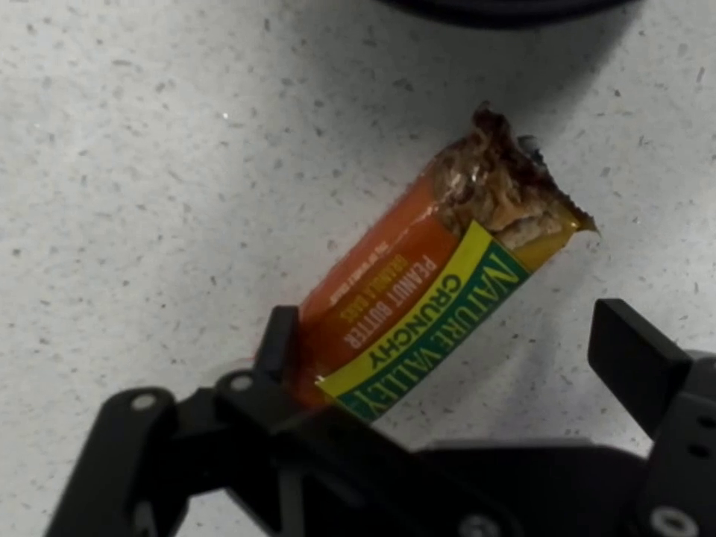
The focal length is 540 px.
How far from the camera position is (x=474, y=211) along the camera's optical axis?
5.96 inches

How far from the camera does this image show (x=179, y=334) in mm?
178

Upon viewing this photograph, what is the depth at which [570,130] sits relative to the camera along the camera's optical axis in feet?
0.565

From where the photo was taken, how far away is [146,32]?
0.145 metres

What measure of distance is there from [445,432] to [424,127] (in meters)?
0.113

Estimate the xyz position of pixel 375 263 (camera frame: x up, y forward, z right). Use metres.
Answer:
(0.001, 0.156, 0.005)

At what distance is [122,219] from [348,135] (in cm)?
7.2

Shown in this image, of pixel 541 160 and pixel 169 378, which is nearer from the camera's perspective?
pixel 541 160

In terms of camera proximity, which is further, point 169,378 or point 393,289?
point 169,378

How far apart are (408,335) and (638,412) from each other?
0.204ft

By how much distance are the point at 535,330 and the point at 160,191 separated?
0.443 ft

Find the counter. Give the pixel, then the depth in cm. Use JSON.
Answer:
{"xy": [48, 187], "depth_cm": 15.5}

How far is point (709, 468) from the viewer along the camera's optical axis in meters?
0.080

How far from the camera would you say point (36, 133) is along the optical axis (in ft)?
0.491

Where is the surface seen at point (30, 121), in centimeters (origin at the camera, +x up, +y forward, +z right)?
(4.1, 14.8, -9.1)

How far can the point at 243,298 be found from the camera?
17.6cm

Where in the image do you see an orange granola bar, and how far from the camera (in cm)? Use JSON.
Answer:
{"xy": [409, 291], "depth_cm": 15.8}

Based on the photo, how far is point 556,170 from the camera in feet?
0.579
